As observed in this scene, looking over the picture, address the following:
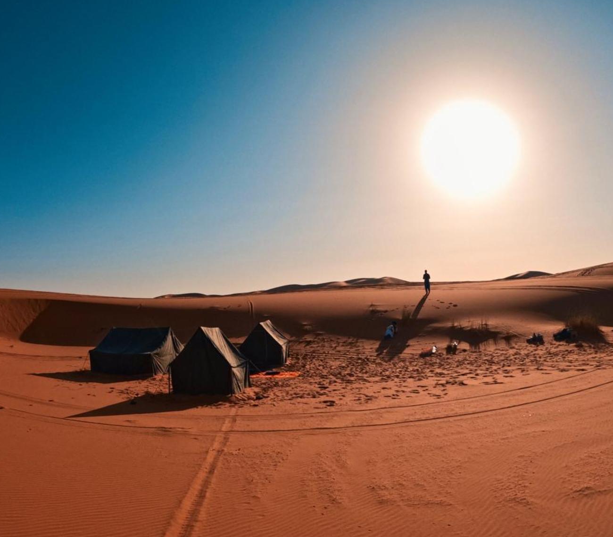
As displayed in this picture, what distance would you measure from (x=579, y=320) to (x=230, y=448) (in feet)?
67.5

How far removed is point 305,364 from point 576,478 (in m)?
13.7

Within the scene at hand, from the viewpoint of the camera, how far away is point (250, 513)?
21.0 feet

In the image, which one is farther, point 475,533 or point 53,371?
point 53,371

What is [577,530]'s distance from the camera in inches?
231

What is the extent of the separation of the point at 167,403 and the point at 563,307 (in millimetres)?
25713

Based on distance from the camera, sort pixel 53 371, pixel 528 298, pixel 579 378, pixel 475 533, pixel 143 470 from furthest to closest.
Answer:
pixel 528 298 → pixel 53 371 → pixel 579 378 → pixel 143 470 → pixel 475 533

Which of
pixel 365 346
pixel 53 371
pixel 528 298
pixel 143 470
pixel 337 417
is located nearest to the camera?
pixel 143 470

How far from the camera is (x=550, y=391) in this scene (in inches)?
524

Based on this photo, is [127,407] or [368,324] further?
[368,324]

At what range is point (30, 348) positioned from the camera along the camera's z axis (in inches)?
1026

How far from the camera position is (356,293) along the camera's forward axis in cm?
3916

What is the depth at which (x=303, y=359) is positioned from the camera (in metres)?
21.7

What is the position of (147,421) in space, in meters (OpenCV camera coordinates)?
(-4.17, 4.00, 11.39)

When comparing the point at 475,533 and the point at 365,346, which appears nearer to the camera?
the point at 475,533

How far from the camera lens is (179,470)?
806 centimetres

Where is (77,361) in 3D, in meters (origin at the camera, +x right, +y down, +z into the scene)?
(-11.61, 4.74, 21.85)

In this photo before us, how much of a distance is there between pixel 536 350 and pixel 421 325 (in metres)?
6.96

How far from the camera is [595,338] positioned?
22056 millimetres

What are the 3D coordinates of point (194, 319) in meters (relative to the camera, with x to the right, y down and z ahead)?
(-8.09, 3.73, 31.48)

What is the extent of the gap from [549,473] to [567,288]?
30104mm

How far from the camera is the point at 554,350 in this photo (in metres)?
20.4

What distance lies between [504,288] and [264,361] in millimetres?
23659
